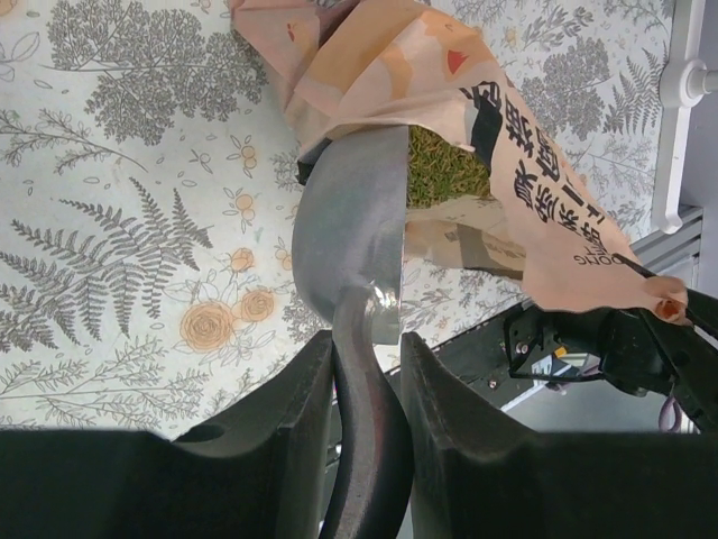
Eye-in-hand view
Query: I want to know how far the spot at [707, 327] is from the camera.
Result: 217 millimetres
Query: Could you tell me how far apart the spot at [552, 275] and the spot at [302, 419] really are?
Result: 163 millimetres
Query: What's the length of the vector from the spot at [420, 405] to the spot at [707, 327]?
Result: 202 millimetres
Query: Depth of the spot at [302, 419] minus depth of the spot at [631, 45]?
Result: -459 millimetres
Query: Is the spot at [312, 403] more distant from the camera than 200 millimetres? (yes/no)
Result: No
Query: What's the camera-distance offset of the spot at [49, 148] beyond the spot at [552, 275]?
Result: 89 millimetres
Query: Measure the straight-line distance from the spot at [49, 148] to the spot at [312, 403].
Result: 295 millimetres
